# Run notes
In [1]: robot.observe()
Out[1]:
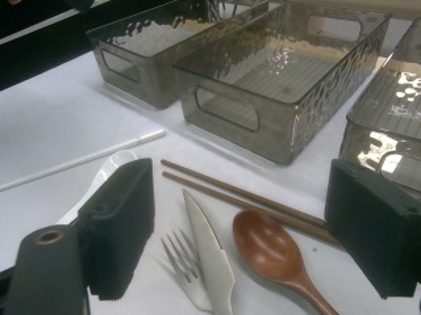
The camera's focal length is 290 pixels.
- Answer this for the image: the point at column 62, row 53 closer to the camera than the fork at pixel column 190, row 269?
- nope
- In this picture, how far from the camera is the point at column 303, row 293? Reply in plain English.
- The camera sees the point at column 303, row 293 at a depth of 193 mm.
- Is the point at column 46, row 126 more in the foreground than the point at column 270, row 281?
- nope
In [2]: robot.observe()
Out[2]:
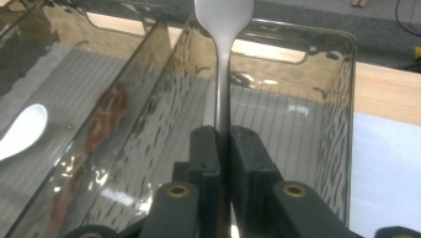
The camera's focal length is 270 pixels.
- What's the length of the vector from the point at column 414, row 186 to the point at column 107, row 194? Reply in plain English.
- The 3D distance between the point at column 414, row 186 and the point at column 107, row 194 comes to 274 mm.
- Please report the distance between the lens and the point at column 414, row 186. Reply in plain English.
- The estimated depth of the point at column 414, row 186 from the camera is 242 mm.
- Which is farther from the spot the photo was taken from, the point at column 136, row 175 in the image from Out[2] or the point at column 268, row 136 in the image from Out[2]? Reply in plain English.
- Given the point at column 136, row 175 in the image from Out[2] and the point at column 268, row 136 in the image from Out[2], the farther one from the lens is the point at column 268, row 136 in the image from Out[2].
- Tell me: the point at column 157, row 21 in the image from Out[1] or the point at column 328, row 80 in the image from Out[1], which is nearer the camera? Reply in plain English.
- Weighing the point at column 157, row 21 in the image from Out[1] against the point at column 328, row 80 in the image from Out[1] for camera distance, the nearer is the point at column 328, row 80 in the image from Out[1].
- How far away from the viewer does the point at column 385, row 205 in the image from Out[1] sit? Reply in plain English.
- Measured from the camera, the point at column 385, row 205 in the image from Out[1] is 69 mm away.
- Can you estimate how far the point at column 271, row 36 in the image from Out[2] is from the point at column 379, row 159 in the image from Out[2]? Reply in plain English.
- Measured point to point, the point at column 379, row 159 in the image from Out[2] and the point at column 271, row 36 in the image from Out[2] are 156 mm apart.
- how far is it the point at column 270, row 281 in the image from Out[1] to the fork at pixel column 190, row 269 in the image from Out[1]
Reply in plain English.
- Taking depth into account, the point at column 270, row 281 in the image from Out[1] and the fork at pixel column 190, row 269 in the image from Out[1] are 61 mm apart.
